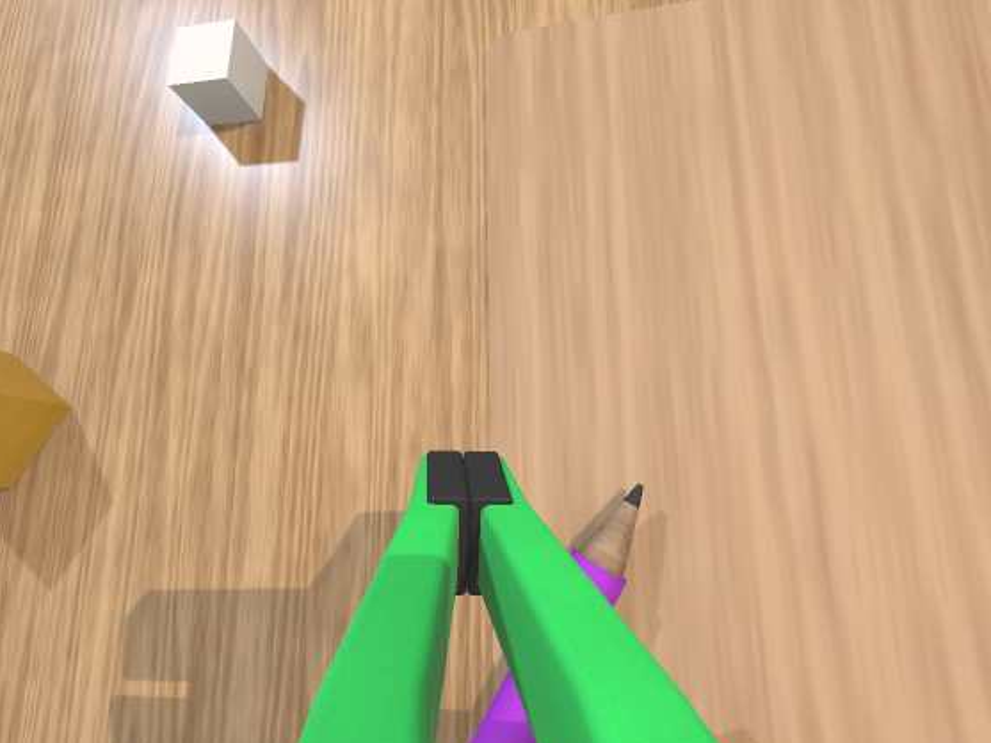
end effector centering move for the cube near (x=219, y=73): 95mm left, 120mm up
the cube near (x=219, y=73) along-axis distance ahead of gripper: 144mm
tip-to-marker offset: 16mm right, 86mm down, 17mm forward
fingertip distance (the surface at (x=219, y=708)): 154mm
tip-to-surface at (x=618, y=281) offset: 63mm right, 39mm up, 90mm forward
L/R of the surface at (x=207, y=409) w.r.t. gripper: left
